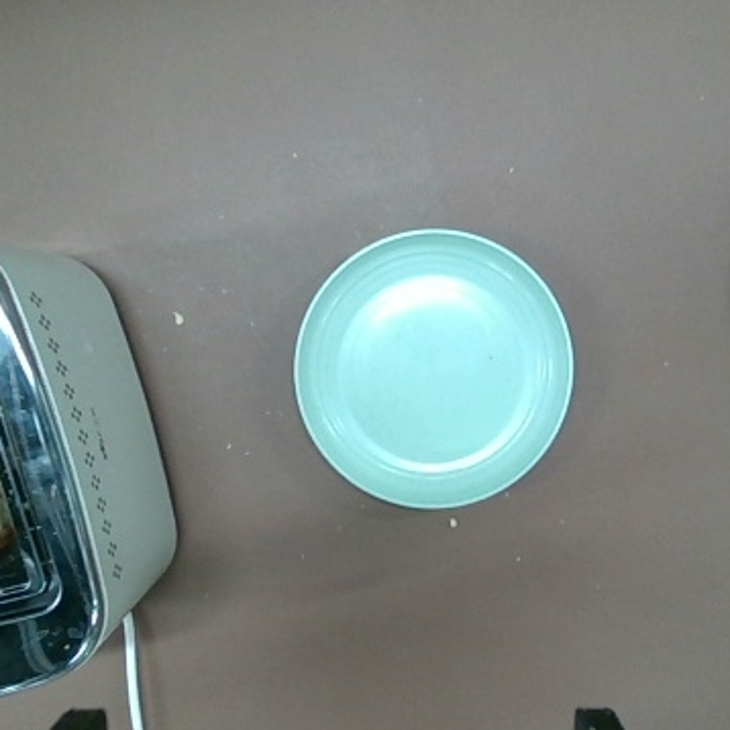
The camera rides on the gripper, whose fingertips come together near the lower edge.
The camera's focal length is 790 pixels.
Measured at the fingertips, my distance to the toaster is 32.3 centimeters.
